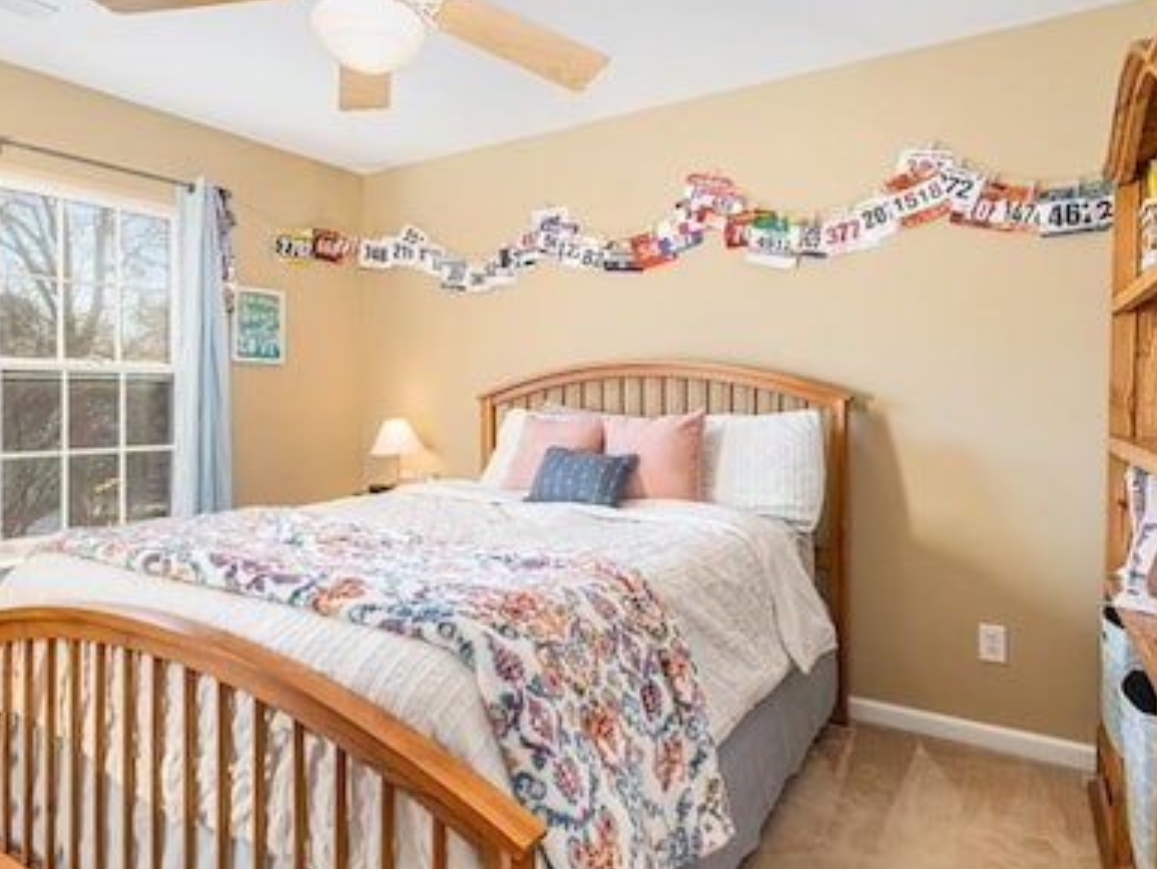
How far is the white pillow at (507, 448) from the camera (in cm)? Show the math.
Edges: (517, 407), (490, 488)
Physical size ≈ 35.7 cm
Size in the image = √((517 − 490)² + (488 − 407)²) = 85 px
Focal length ≈ 810 px
Depth = focal length × physical size / size in the image = 810 × 35.7 / 85 = 340.2 cm
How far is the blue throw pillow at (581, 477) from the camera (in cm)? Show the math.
Edges: (534, 472), (630, 484)
Physical size ≈ 34.3 cm
Size in the image = √((630 − 534)² + (484 − 472)²) = 97 px
Depth = focal length × physical size / size in the image = 810 × 34.3 / 97 = 286.4 cm
